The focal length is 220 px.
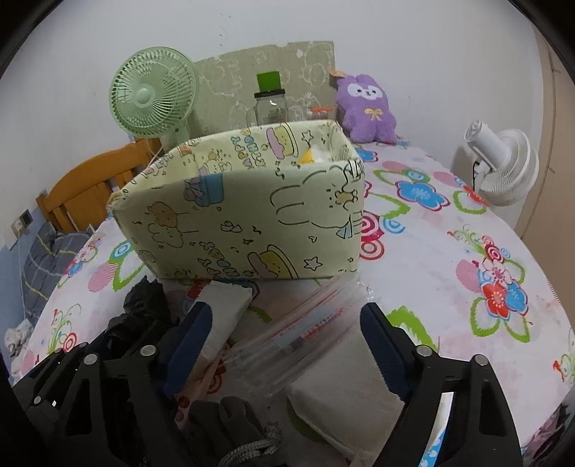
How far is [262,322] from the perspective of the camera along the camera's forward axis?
0.506ft

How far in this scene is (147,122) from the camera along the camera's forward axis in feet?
1.120

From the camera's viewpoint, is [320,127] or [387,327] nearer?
[387,327]

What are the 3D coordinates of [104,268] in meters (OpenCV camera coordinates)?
(-0.253, 0.031, 0.230)

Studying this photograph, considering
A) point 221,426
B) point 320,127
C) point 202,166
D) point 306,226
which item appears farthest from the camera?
point 202,166

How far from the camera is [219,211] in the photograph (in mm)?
134

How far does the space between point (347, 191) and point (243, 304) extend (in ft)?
0.336

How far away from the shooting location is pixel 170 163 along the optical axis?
216 millimetres

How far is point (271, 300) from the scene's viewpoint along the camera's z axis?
0.169 metres

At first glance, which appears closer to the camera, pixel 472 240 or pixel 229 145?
pixel 472 240

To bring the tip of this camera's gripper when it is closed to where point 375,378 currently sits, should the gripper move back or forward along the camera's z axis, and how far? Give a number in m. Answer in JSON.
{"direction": "back", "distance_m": 0.037}

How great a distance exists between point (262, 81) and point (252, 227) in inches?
16.61

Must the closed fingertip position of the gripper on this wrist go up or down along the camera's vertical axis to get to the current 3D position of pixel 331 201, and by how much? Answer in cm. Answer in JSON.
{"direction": "up", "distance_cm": 6.2}

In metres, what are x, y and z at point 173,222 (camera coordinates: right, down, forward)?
(-0.080, -0.017, 0.143)

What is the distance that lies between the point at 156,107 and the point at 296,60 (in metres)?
0.377

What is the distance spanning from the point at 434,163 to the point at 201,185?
0.423 metres

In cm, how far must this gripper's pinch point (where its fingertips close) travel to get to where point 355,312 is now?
4.4

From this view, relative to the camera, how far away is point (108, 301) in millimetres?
184

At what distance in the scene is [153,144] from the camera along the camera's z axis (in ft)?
1.758

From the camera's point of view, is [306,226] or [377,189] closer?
[306,226]

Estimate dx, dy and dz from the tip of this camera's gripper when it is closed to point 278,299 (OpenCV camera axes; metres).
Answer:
(-0.007, 0.005, 0.039)

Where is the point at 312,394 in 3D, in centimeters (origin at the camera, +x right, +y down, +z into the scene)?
(1.3, 7.5, 9.3)

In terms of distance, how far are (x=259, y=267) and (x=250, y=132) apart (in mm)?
164

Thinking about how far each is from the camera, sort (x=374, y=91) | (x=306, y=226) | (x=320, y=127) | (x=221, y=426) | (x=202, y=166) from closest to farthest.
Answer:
(x=221, y=426) < (x=306, y=226) < (x=320, y=127) < (x=202, y=166) < (x=374, y=91)

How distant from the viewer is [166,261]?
172 millimetres

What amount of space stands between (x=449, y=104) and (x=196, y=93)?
745 mm

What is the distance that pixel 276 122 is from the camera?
0.434 m
